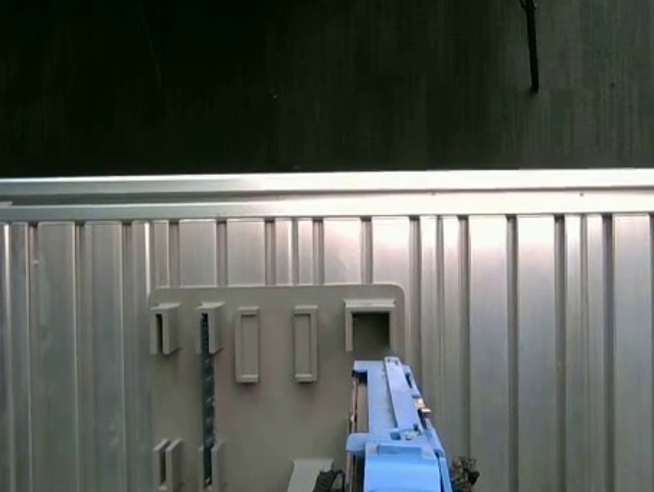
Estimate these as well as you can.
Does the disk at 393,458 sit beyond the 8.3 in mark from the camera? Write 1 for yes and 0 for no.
0

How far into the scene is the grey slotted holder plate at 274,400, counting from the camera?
Close to 18.1 in.

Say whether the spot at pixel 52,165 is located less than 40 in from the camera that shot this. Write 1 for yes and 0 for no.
0

